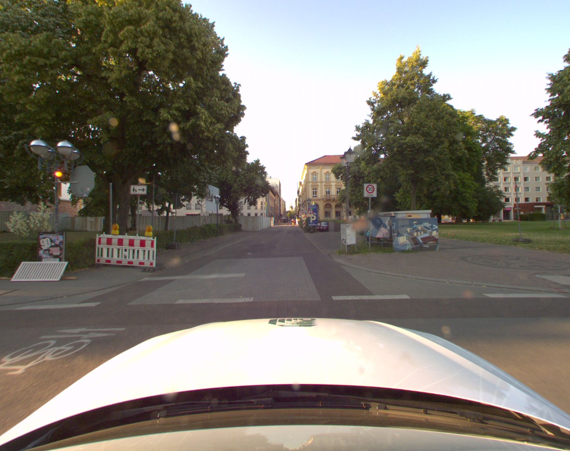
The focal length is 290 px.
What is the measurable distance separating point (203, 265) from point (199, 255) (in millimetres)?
3041

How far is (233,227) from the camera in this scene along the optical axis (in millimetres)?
33603

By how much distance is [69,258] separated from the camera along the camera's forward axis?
357 inches

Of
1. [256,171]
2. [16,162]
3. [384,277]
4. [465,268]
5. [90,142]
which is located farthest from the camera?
[256,171]

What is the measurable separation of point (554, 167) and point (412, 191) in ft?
45.0

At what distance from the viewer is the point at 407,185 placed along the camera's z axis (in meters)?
28.3

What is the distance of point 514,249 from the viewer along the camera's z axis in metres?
12.0

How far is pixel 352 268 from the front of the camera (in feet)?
30.4

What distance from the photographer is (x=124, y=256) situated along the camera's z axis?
12.2 metres

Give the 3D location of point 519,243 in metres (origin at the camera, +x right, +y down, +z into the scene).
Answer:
(11.14, 0.81, 13.62)

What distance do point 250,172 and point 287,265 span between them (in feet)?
90.9

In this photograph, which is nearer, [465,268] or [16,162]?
[465,268]

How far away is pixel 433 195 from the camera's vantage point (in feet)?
98.4

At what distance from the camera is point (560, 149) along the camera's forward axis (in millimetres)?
12094

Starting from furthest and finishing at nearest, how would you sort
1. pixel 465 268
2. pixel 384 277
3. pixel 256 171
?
pixel 256 171
pixel 465 268
pixel 384 277

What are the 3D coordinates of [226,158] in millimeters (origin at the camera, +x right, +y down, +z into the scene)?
(-2626, -2983, 12858)

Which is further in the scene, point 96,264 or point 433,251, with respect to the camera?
point 433,251

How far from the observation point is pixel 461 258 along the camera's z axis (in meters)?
10.3

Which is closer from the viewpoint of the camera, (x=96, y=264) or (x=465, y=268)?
(x=465, y=268)

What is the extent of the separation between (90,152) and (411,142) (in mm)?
19596

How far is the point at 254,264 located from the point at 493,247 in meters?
10.8

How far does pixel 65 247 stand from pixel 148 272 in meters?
2.32

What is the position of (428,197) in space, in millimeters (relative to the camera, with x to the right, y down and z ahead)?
(16131, -3130, 32168)
